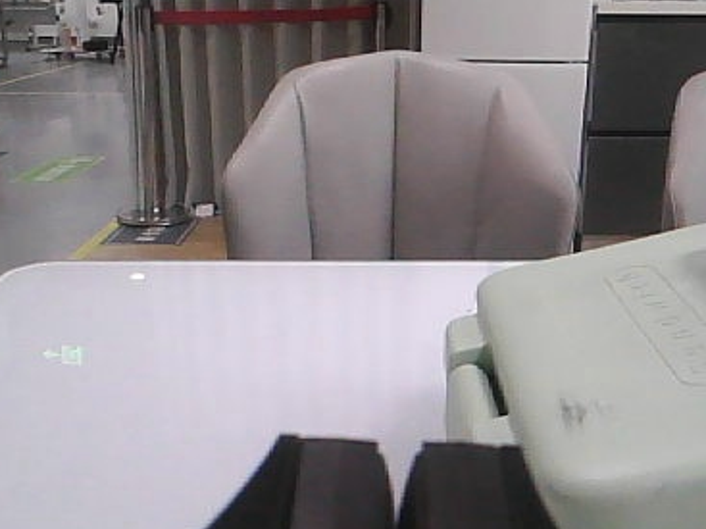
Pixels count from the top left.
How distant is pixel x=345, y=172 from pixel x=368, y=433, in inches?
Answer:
32.6 in
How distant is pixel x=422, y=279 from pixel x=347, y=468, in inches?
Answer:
31.0 in
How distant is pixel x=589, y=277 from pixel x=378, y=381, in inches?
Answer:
8.2 in
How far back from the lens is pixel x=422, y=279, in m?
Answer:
0.892 m
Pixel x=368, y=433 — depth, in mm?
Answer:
591 mm
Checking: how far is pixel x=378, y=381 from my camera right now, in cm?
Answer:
66.7 cm
